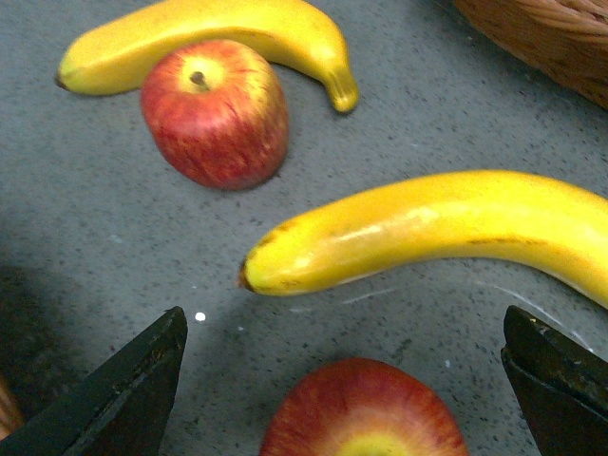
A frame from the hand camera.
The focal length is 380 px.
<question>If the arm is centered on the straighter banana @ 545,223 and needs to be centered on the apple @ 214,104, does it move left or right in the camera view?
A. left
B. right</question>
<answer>A</answer>
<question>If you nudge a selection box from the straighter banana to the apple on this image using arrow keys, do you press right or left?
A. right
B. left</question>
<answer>B</answer>
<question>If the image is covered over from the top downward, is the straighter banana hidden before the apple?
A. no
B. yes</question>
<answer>A</answer>
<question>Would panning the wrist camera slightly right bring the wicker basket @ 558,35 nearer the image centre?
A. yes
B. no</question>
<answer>A</answer>
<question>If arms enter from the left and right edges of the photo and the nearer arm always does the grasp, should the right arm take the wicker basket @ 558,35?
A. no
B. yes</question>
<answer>B</answer>
